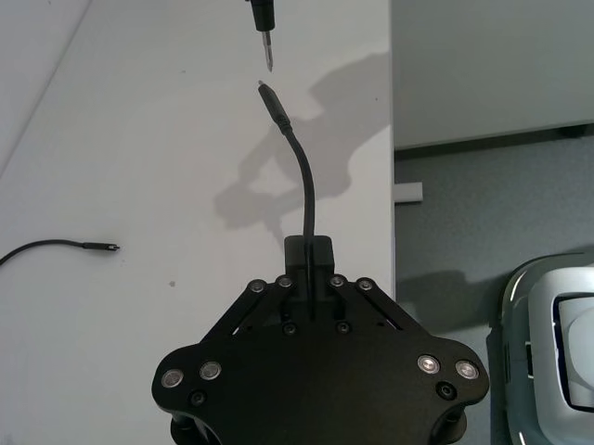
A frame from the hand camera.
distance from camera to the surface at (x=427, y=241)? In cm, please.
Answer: 115.8cm or so.
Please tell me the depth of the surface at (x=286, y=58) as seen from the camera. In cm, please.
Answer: About 37.6cm.
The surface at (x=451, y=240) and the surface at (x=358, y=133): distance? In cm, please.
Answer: I get 94.8cm.
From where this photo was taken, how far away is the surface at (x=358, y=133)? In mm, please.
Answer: About 306mm.
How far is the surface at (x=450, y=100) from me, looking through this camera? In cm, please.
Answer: Around 97.0cm.
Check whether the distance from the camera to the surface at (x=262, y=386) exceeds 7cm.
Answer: Yes.
